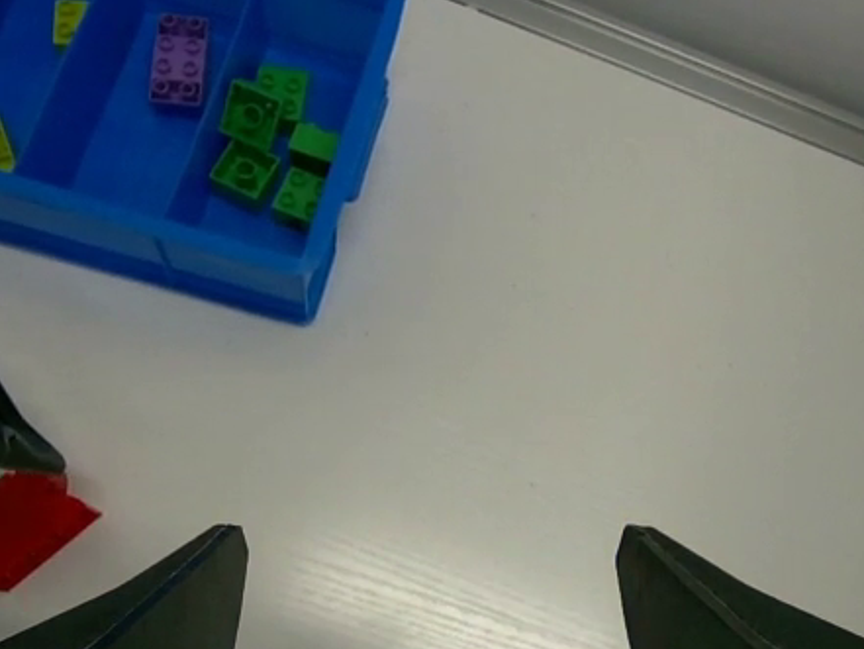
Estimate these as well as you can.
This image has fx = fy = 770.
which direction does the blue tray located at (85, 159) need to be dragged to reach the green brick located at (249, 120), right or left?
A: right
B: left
A

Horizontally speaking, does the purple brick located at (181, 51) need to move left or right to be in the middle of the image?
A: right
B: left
A

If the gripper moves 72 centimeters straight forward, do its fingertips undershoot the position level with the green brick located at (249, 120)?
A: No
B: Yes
A

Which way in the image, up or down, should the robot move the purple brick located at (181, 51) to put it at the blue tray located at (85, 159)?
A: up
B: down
B

